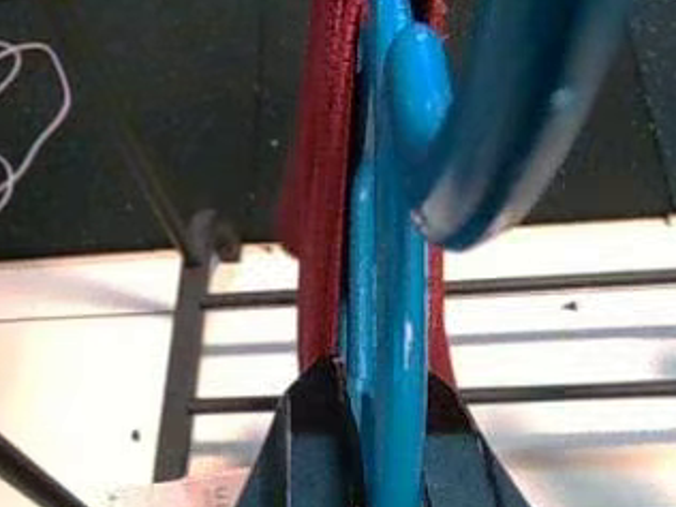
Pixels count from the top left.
**Question:** What distance is the point at (394,443) from the camera at? No need to be exact.
**Answer:** Around 7 cm

**Question:** What distance is the point at (369,424) from the camera at? No need to be exact.
**Answer:** Around 7 cm

**Question:** What distance is the point at (52,174) from the camera at? No need to be exact.
**Answer:** Around 107 cm

**Question:** What distance is the point at (281,461) from the camera at? No need to be exact.
**Answer:** Around 8 cm

**Question:** What distance is the point at (375,428) from the camera at? No need to be exact.
**Answer:** Around 7 cm

